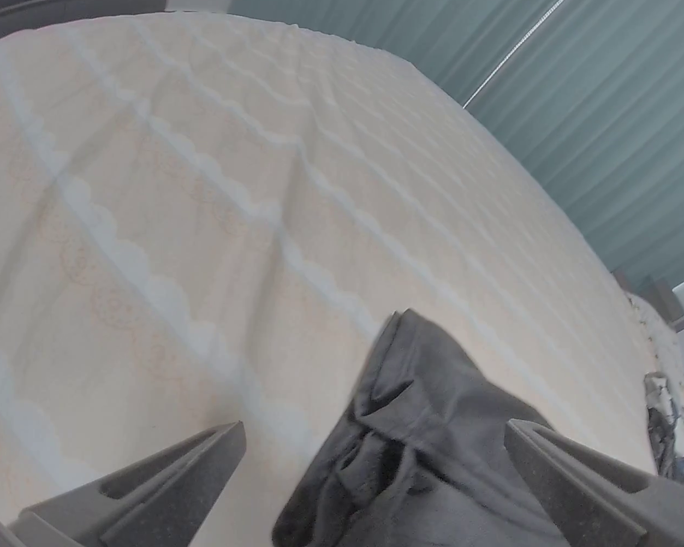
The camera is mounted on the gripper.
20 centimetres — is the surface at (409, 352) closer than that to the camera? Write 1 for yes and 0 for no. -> 1
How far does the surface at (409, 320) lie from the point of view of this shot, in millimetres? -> The camera is 172 millimetres from the surface at (409, 320).
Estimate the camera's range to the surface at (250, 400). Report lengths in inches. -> It's about 4.4 inches away.
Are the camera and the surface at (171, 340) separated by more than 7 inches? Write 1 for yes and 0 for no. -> 0
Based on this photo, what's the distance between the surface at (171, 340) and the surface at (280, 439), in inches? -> My estimate is 2.5 inches.
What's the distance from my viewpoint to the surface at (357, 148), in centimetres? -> About 28.8 centimetres.
